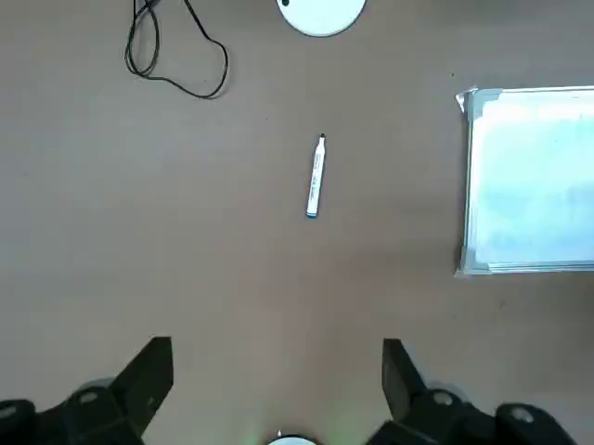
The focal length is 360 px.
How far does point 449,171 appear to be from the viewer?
0.587m

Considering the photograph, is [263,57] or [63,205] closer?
[263,57]

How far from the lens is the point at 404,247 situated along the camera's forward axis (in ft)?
2.002

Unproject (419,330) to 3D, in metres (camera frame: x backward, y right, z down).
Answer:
(-0.634, 0.213, 0.182)

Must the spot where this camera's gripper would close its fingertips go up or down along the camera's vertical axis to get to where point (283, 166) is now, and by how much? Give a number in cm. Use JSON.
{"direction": "up", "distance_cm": 15.2}

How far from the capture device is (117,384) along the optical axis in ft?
0.354

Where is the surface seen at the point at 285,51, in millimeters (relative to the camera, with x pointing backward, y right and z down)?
(-564, -21, -278)

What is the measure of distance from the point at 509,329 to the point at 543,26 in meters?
0.494

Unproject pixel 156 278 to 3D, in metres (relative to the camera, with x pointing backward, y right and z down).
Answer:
(-0.631, -0.250, 0.090)

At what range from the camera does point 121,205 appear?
0.612m

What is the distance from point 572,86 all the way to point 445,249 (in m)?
0.314

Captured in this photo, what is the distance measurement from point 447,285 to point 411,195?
0.558 ft

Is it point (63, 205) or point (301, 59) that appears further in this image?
point (63, 205)

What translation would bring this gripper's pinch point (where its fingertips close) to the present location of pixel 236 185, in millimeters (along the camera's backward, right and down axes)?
(-445, -96, -120)

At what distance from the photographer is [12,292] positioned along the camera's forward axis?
64.3cm

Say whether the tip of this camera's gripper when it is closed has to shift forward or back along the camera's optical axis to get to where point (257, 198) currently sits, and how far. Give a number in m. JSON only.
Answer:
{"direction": "forward", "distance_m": 0.448}

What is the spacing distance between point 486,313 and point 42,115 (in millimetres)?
826

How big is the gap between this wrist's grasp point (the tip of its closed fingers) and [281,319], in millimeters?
494

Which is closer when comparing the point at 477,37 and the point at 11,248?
the point at 477,37

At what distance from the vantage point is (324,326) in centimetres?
63.7

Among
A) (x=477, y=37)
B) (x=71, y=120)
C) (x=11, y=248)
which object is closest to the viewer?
(x=477, y=37)

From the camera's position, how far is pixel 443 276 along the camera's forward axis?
61.7 cm

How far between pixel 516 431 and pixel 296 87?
0.562m

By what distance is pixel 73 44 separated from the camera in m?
0.571

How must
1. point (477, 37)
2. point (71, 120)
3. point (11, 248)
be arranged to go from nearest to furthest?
point (477, 37), point (71, 120), point (11, 248)

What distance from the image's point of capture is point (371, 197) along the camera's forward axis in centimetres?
59.8

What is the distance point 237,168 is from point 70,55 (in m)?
0.322
